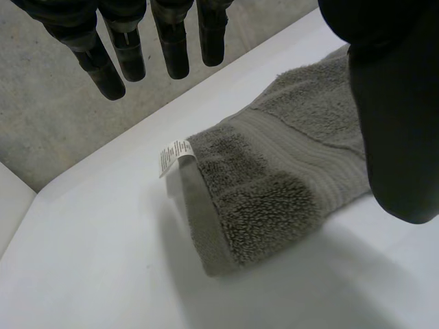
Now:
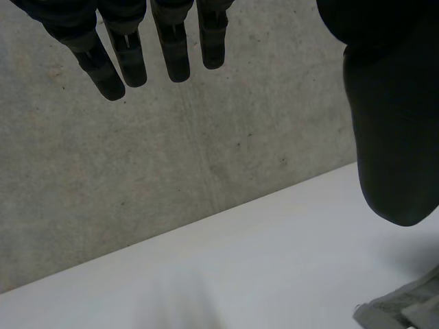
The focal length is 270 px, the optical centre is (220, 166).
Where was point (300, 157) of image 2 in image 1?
out of view
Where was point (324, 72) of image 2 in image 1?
out of view
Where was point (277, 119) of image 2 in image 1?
out of view
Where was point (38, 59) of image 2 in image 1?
out of view
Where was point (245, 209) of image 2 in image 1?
[280, 36]
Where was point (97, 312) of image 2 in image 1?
[170, 141]
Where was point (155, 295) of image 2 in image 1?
[223, 112]
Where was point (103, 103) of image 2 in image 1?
out of view
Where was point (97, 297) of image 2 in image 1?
[162, 135]
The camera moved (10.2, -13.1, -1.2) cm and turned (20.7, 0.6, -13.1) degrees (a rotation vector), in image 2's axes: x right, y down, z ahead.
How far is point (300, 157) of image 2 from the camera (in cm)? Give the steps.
Same point in image 1: out of view, so can't triangulate
Estimated depth ≈ 74.6 cm
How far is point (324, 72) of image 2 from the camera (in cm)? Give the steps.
Same point in image 1: out of view, so can't triangulate
Estimated depth ≈ 74.1 cm
